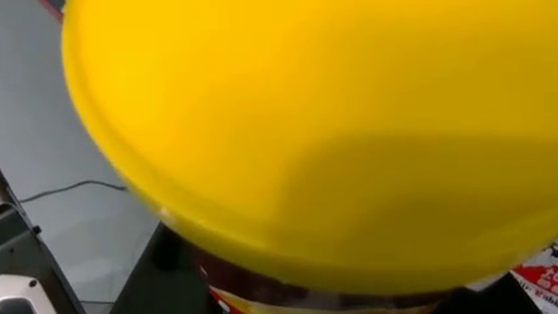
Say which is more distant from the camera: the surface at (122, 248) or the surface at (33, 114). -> Probably the surface at (33, 114).
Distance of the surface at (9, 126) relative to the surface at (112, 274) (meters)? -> The distance is about 0.69 meters.
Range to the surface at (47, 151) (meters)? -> Around 1.43 meters.
